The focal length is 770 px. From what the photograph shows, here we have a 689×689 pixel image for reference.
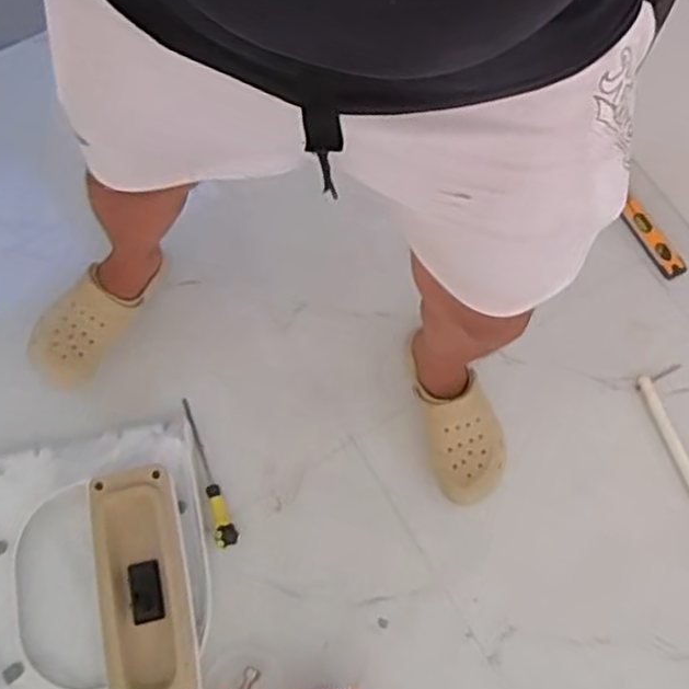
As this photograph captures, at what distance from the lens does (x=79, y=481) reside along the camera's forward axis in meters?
1.131

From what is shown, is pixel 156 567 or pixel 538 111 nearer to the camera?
pixel 538 111

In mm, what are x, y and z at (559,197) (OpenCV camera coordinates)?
(167, -114, 587)

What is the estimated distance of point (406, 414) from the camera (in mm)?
1210

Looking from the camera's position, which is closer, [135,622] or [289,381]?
[135,622]

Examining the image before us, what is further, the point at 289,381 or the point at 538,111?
the point at 289,381

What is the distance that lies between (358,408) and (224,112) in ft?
2.254

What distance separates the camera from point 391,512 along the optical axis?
1165mm

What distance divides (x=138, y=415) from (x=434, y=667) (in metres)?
0.553

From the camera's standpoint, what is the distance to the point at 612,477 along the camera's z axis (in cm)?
116.0

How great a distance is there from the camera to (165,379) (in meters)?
1.213

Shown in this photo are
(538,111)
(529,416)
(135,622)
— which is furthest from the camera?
(529,416)

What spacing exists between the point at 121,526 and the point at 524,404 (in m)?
0.618

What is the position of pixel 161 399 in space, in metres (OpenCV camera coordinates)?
(-0.276, 0.081, 1.200)

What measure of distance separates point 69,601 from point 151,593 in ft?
0.381

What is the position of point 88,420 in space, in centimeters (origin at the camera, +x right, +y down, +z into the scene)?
(-37.6, 10.9, 116.9)

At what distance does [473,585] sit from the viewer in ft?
3.663

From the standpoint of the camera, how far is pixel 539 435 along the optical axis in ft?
3.917

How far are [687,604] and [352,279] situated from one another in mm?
682

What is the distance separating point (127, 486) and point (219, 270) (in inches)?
14.75

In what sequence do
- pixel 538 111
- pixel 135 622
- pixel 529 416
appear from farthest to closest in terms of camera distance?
pixel 529 416
pixel 135 622
pixel 538 111

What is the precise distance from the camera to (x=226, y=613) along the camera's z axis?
1.085m

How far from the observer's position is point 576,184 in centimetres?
57.7
